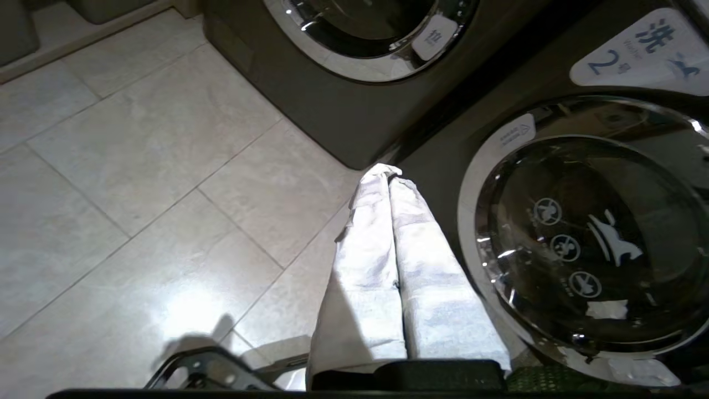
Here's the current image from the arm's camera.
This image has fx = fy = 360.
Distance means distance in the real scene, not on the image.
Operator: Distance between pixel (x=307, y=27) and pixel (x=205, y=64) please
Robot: A straight line from pixel (x=307, y=27) to pixel (x=205, y=64) would be 48.7 centimetres long.
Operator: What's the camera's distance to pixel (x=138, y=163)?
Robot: The camera sees pixel (x=138, y=163) at a depth of 100.1 centimetres.
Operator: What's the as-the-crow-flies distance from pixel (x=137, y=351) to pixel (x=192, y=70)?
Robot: Straight-line distance, pixel (x=137, y=351) to pixel (x=192, y=70): 83.9 centimetres.
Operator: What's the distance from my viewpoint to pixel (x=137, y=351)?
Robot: Pixel (x=137, y=351) lies at roughly 86.2 centimetres from the camera.
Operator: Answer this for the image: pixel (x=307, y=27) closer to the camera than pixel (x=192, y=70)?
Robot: yes
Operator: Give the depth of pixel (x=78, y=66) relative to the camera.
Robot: Pixel (x=78, y=66) is at a depth of 102.8 centimetres.
